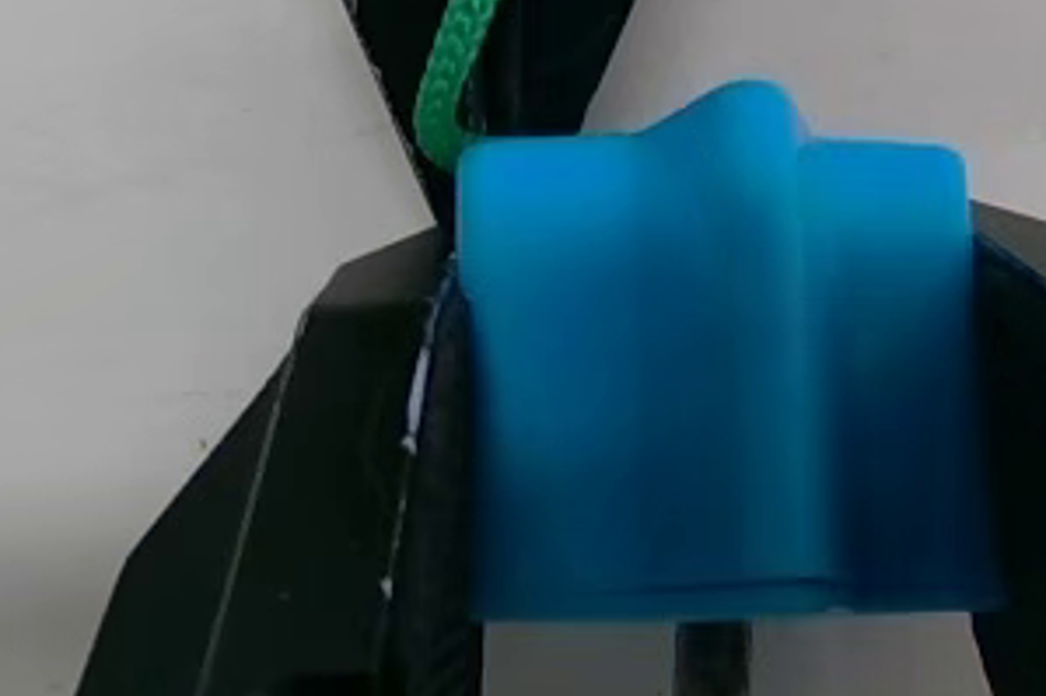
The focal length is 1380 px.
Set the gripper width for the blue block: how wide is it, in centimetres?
2.9

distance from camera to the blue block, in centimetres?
7.6

